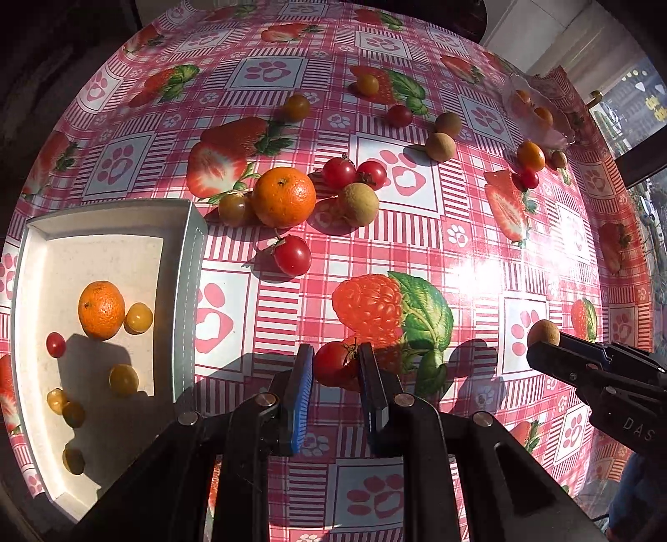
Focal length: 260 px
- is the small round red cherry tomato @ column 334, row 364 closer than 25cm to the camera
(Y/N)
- Y
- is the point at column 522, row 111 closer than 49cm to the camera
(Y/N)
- Y
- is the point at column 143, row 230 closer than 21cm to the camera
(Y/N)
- Y
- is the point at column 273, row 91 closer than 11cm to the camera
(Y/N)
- N
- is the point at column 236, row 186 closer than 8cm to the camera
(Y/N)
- N
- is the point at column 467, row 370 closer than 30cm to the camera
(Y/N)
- Y
